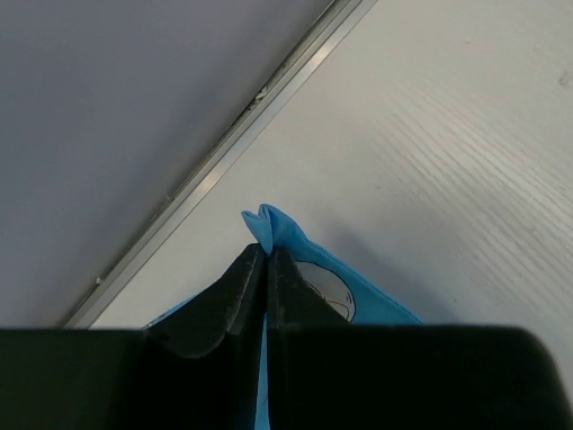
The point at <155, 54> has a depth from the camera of 217 millimetres.
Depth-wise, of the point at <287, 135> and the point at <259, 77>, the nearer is the point at <287, 135>.
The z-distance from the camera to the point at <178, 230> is 280 millimetres.
